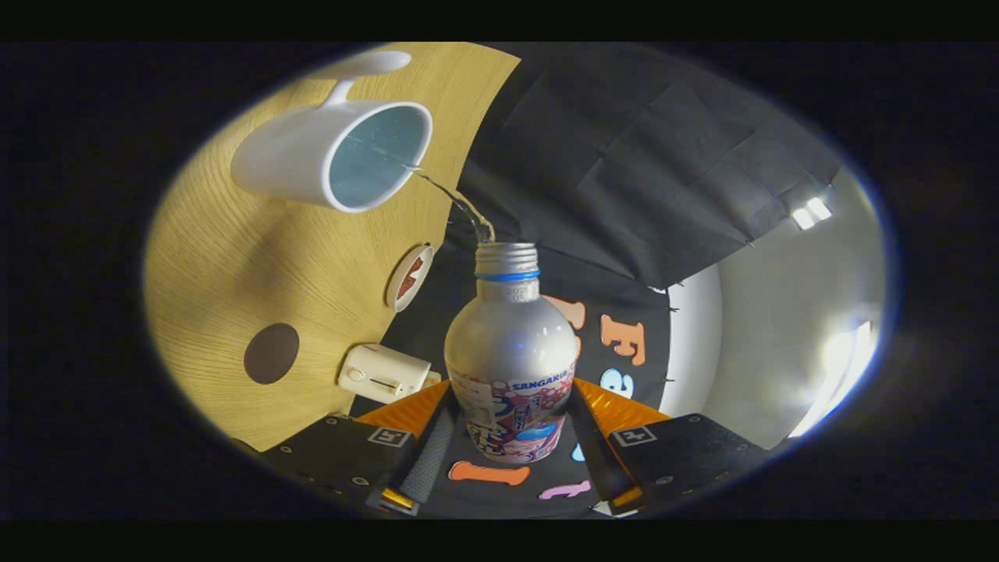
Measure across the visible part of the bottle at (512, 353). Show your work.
Actual size ≈ 6.0 cm
Edge pixels: (444, 353), (577, 353)
Size in the image = 577 - 444 = 133 px
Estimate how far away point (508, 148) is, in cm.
66.5
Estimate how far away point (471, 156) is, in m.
0.710
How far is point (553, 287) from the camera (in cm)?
102.8
